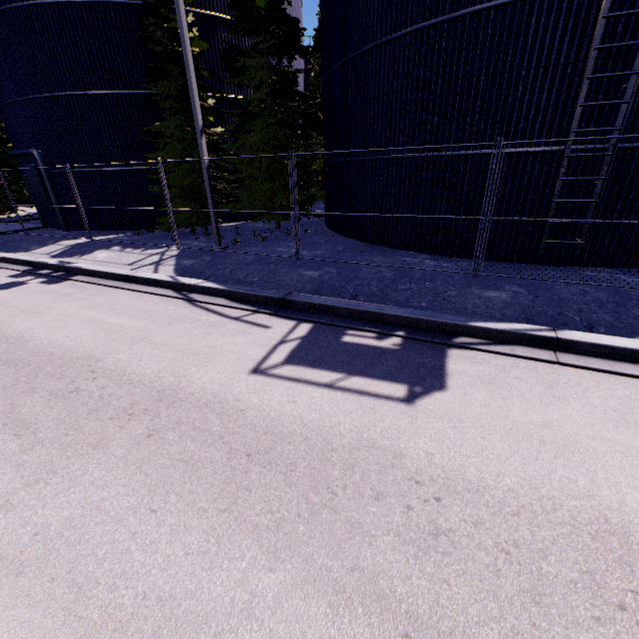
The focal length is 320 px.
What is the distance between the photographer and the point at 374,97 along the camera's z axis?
10.3 meters

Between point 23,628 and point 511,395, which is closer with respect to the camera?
point 23,628

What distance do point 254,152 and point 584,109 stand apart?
1106 centimetres

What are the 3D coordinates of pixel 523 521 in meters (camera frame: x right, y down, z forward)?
(1.77, 1.75, 2.77)

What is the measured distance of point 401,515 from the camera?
2.85 metres

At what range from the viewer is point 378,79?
9.99 m

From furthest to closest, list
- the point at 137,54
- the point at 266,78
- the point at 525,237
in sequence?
the point at 137,54 → the point at 266,78 → the point at 525,237

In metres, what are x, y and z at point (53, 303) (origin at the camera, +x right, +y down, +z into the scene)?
(-6.58, -0.41, 7.90)

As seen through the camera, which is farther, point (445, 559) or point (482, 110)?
point (482, 110)

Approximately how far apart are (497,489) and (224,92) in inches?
760

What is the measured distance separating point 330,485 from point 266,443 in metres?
0.91

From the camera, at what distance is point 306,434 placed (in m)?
3.74

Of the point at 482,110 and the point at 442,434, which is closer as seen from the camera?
the point at 442,434

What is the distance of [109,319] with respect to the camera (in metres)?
6.92

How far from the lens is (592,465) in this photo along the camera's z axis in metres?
3.25

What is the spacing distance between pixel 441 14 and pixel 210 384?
34.8 ft

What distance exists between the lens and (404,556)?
2547 mm

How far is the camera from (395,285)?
8336 mm

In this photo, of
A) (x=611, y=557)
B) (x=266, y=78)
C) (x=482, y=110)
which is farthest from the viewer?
(x=266, y=78)

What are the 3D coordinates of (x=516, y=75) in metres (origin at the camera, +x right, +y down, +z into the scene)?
(4.80, -5.94, 7.78)

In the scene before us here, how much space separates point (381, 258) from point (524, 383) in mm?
6603

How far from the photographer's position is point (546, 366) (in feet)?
15.8

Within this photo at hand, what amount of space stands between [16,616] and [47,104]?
66.5 ft
